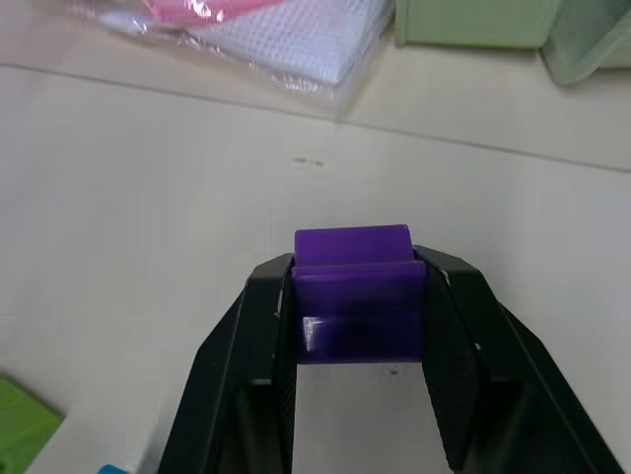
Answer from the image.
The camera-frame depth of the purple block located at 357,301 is 82 mm.
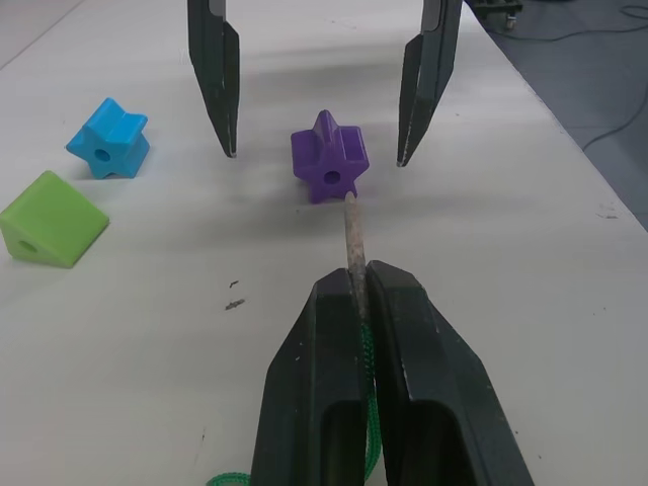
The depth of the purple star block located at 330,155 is 164 mm.
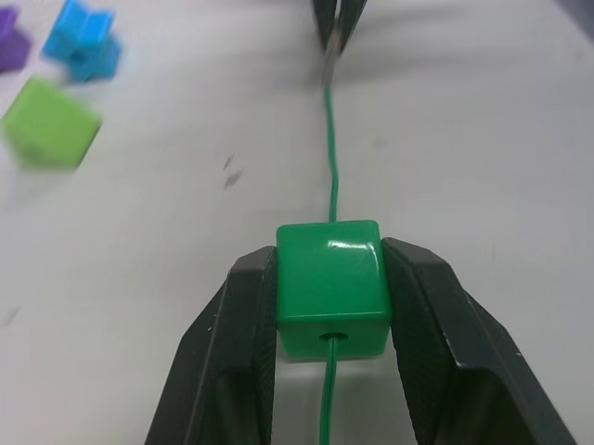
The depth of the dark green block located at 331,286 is 88 mm.
